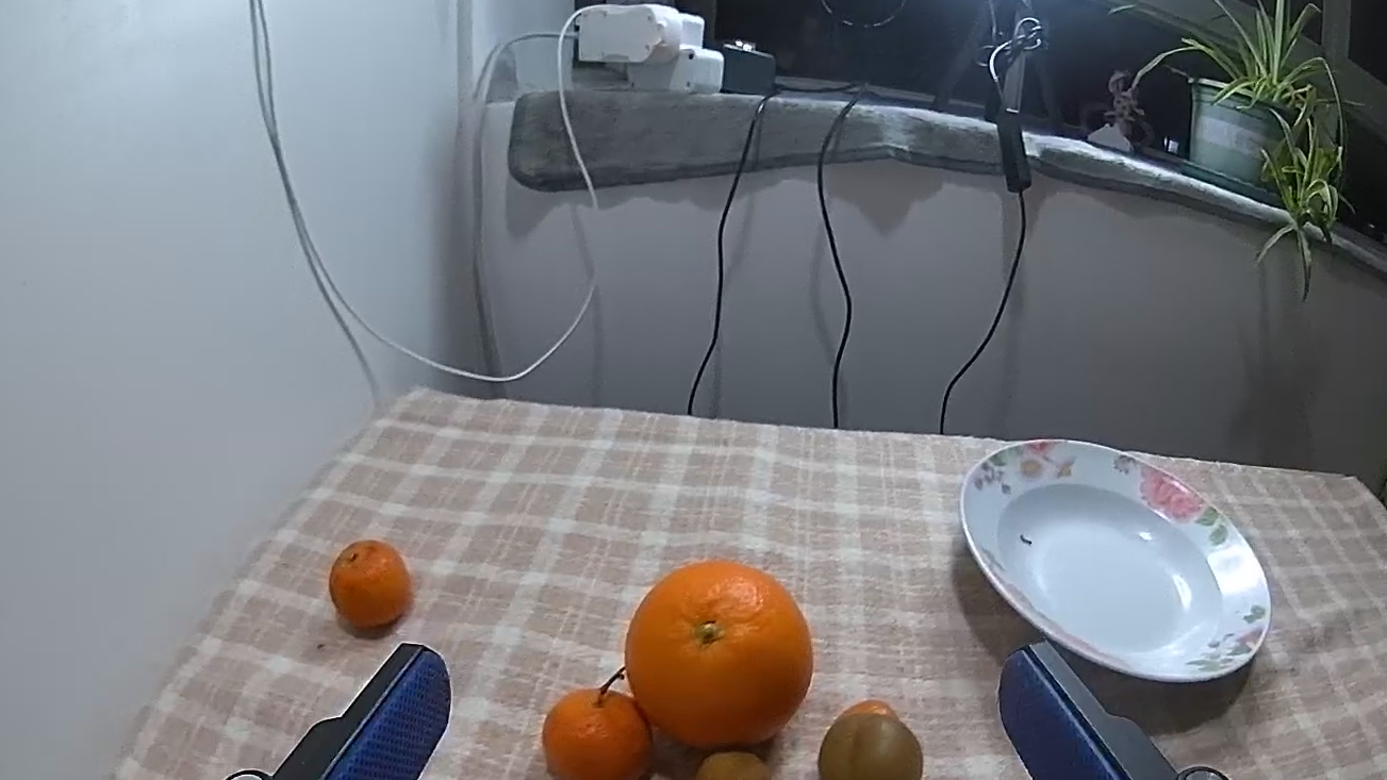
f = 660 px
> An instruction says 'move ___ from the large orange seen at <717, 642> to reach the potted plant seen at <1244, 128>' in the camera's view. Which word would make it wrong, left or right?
Left
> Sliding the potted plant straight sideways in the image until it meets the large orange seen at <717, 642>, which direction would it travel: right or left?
Left
